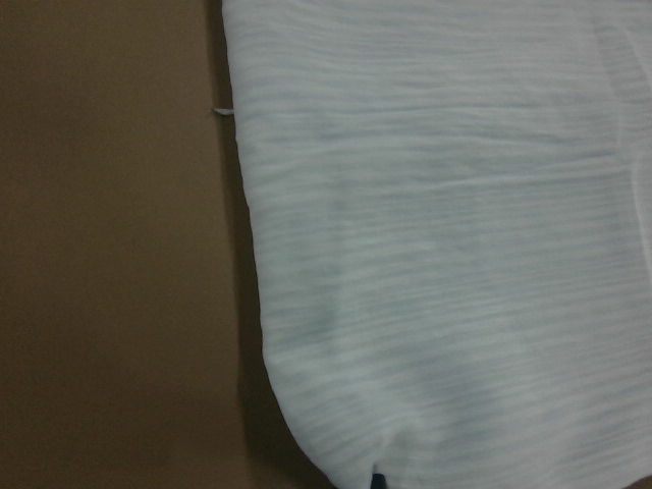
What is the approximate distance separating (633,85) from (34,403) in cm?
27.7

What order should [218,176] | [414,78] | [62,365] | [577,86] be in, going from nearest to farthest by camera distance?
[62,365] < [218,176] < [414,78] < [577,86]

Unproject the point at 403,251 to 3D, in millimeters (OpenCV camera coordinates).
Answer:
(29, 1, 177)

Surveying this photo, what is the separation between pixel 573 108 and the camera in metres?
0.21

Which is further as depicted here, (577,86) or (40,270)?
(577,86)

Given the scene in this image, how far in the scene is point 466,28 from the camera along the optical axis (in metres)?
0.20

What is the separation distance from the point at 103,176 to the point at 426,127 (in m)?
0.12

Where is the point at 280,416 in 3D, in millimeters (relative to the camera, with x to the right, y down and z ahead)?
(-16, 58, 162)

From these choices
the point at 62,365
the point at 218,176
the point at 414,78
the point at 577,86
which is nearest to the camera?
the point at 62,365

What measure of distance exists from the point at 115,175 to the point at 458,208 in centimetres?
12.7

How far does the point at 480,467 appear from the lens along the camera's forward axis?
0.17 m

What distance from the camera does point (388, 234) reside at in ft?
0.58

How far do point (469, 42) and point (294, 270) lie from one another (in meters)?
0.12

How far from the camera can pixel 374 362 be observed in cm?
16.6

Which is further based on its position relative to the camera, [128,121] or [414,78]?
[414,78]

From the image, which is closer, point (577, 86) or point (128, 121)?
point (128, 121)

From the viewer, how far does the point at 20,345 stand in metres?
0.15

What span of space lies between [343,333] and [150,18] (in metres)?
0.13

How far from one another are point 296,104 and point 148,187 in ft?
0.20

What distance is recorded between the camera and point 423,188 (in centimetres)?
18.5

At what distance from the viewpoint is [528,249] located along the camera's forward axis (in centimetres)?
19.4

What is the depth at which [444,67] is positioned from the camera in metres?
0.20

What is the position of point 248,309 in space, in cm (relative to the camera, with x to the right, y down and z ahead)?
(-2.7, 2.1, 16.4)
